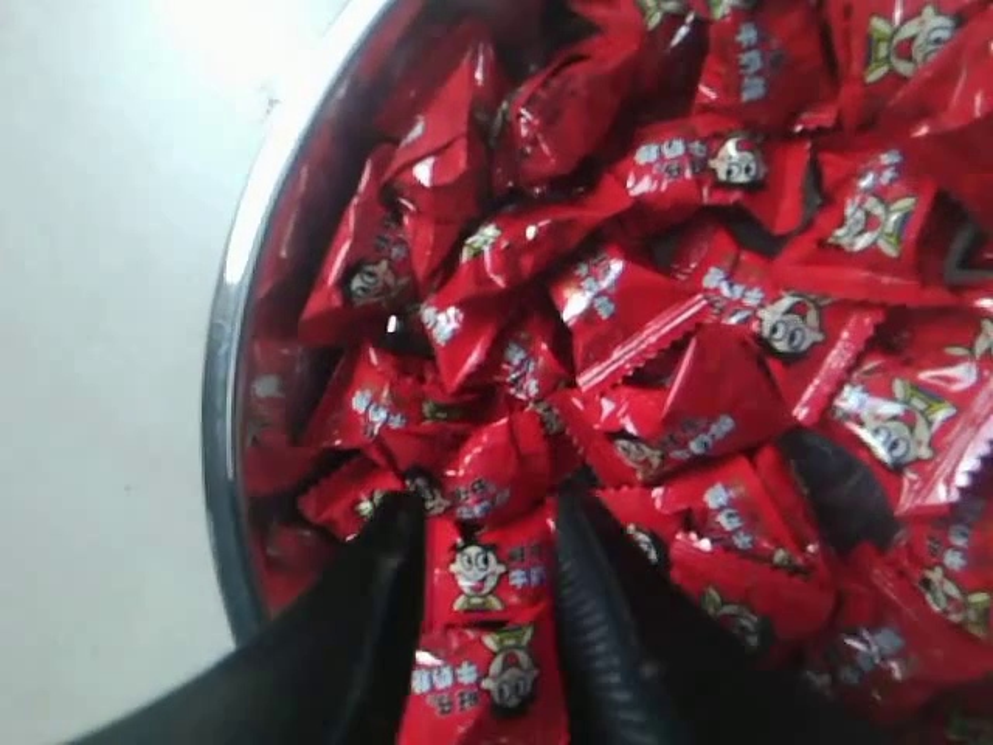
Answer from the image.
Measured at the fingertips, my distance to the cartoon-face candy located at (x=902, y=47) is 0.11 metres.
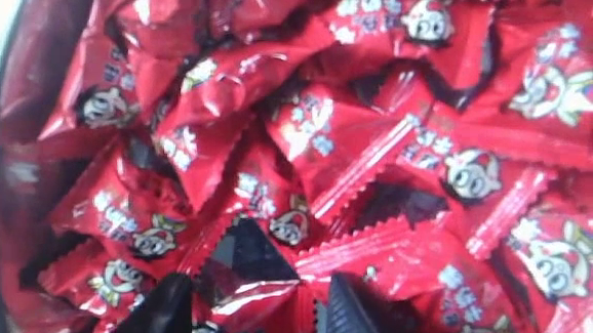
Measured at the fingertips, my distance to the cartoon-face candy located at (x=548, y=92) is 0.08 metres.
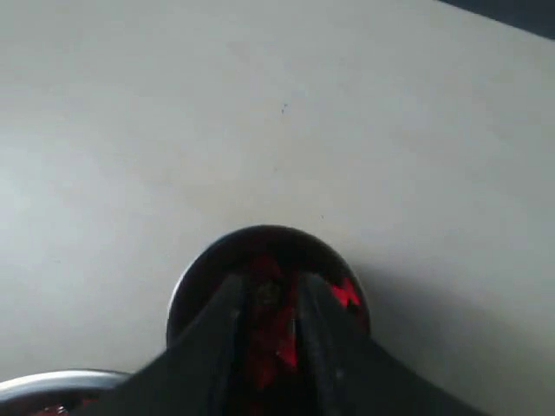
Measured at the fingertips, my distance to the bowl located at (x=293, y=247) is 0.04 metres.
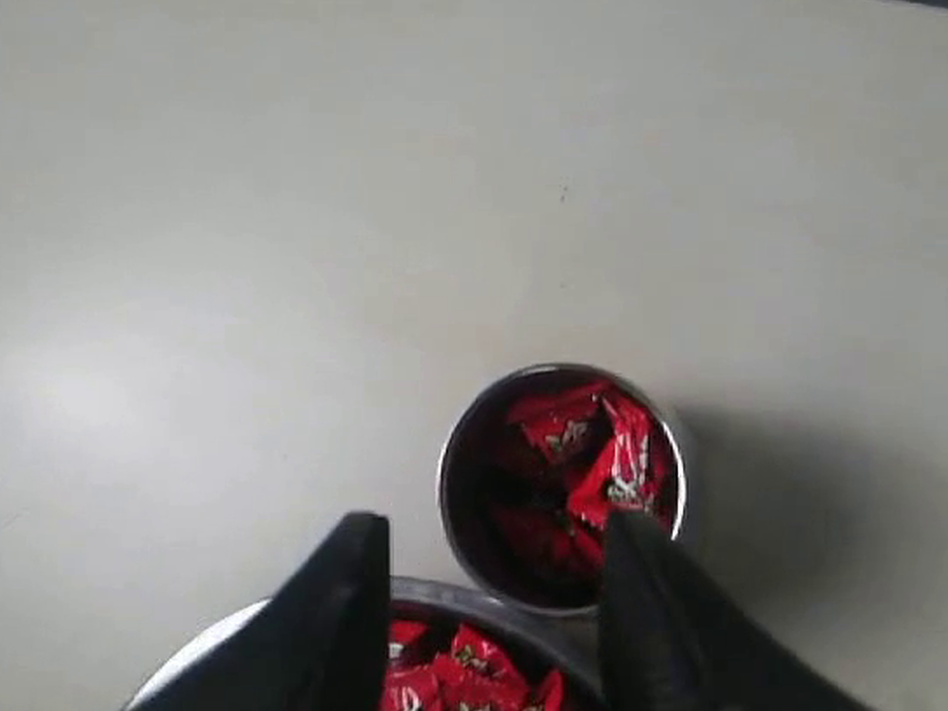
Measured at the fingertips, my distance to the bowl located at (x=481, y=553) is 0.12 metres.
